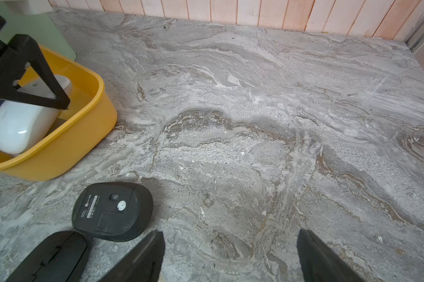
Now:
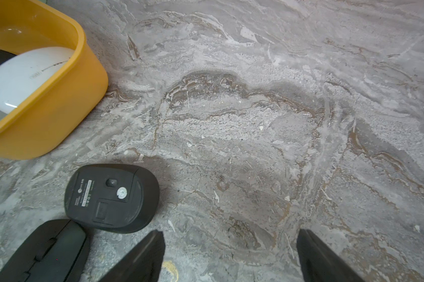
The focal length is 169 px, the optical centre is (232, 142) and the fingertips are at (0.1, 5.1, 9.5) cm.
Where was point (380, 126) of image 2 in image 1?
[343, 151]
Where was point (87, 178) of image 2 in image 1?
[94, 194]
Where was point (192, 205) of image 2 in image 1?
[181, 220]
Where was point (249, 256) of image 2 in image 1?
[229, 265]
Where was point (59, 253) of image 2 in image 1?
[62, 260]
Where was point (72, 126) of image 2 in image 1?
[84, 153]
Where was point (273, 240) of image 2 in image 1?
[251, 250]
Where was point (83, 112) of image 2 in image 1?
[94, 141]
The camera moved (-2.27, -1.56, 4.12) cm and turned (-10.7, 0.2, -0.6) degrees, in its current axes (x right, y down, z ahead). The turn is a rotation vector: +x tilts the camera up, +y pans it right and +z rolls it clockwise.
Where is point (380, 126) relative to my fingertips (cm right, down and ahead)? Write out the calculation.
Same point in image 1: (343, 151)
Lens distortion: small
Corrected for the turn = (343, 151) rotated by (10.7, -0.2, 0.6) degrees = (343, 120)
Parallax in x = 343 − 380 = -37 px
Pixels from centre = 343 − 232 = 111 px
Depth = (focal length × move right − pixels from centre × move ahead) / parallax = (169 × (-2.27) − 111 × 4.12) / (-37) = (-383.63 − 457.32) / (-37) = -840.95 / (-37) = 22.7 cm
Right of the camera ≈ 20.0 cm
Down from the camera ≈ -2.0 cm
Offset = (right, down, depth) − fingertips = (20.0, -2.0, 22.7) − (0.1, 5.1, 9.5) = (19.9, -7.1, 13.2) cm
Would closing now pinch that exact spot? no
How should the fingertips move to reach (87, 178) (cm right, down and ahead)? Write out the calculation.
Same point in image 1: (94, 194)
Lens distortion: small, but non-square pixels can throw off triangulation
Depth ≈ 16.7 cm
Right of the camera ≈ -14.3 cm
Down from the camera ≈ 3.3 cm
Offset = (right, down, depth) − fingertips = (-14.3, 3.3, 16.7) − (0.1, 5.1, 9.5) = (-14.4, -1.8, 7.2) cm
Would closing now pinch that exact spot? no
